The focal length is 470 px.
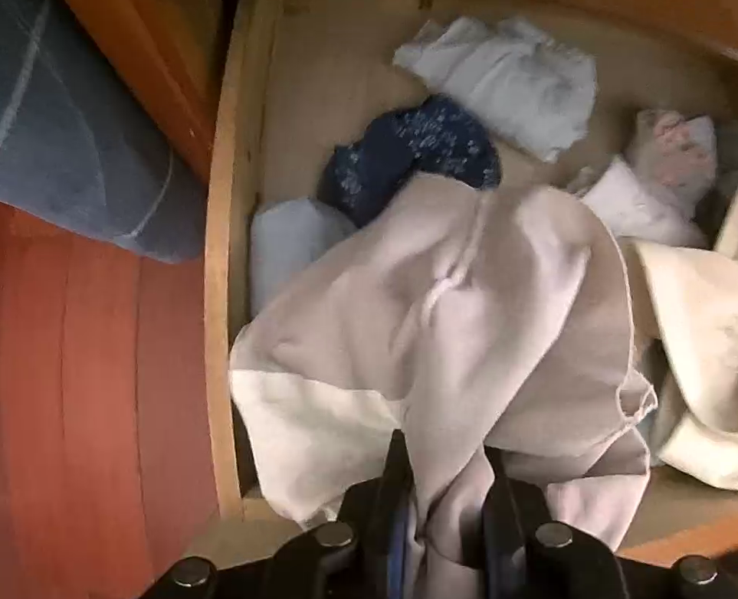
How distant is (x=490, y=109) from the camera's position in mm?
244

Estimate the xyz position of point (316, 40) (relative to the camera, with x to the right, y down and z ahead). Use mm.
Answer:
(-36, -156, 256)

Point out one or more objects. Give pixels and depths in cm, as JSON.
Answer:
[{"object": "beige underwear", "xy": [450, 324], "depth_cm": 11.6}, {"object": "drawer", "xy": [219, 262], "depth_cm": 19.4}]

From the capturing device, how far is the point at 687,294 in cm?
17.9

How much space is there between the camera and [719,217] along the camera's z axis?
0.23 m

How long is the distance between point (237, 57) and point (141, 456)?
58.1 centimetres

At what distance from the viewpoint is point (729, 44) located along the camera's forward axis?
0.12 m

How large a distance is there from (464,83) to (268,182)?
0.402 ft

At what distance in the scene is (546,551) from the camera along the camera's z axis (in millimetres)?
69

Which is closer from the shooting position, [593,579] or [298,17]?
[593,579]

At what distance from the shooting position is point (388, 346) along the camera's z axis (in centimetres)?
12.4

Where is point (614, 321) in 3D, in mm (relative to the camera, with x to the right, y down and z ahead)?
(63, 5, 111)

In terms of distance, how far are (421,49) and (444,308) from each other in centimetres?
20.6

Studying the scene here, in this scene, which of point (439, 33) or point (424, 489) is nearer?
point (424, 489)

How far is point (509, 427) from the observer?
0.349ft

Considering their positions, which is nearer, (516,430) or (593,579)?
(593,579)

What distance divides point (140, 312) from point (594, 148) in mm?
603

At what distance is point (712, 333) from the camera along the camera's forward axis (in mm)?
174
